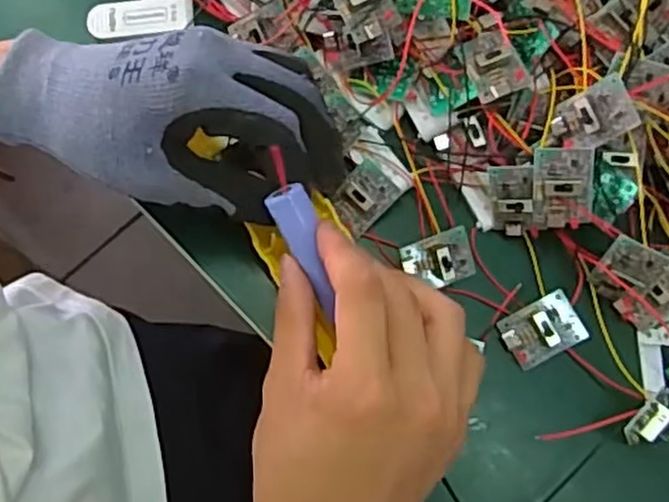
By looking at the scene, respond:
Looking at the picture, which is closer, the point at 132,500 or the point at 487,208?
the point at 487,208

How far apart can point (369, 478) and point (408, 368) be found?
0.142 ft

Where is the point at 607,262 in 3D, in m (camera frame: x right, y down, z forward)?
(0.124, 0.005, 0.333)

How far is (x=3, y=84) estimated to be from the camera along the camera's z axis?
0.32 meters

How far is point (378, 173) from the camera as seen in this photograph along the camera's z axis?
36.4 centimetres

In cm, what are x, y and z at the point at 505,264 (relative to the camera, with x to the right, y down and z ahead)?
(8.5, 0.7, 36.0)

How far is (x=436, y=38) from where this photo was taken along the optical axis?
0.37 metres

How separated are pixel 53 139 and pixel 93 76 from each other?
0.115 feet

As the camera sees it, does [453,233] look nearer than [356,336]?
No

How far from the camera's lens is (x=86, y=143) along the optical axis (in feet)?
1.04

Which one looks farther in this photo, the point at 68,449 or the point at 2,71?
the point at 68,449

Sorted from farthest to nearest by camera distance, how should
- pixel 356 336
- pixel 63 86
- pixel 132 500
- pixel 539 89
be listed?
pixel 132 500 > pixel 539 89 > pixel 63 86 > pixel 356 336

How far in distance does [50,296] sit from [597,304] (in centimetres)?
37.4

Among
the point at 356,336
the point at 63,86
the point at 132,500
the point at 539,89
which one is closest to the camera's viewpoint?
the point at 356,336

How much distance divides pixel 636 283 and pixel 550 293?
0.128ft

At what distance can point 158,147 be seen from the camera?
31.0 cm

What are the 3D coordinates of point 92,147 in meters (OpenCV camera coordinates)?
(-0.106, -0.046, 0.316)

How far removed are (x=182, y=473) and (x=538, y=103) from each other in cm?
30.2

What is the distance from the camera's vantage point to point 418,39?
37.0 centimetres

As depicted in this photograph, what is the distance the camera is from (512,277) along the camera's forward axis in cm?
35.8

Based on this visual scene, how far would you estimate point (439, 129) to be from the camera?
36.8 centimetres

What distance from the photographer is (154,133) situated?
1.005ft
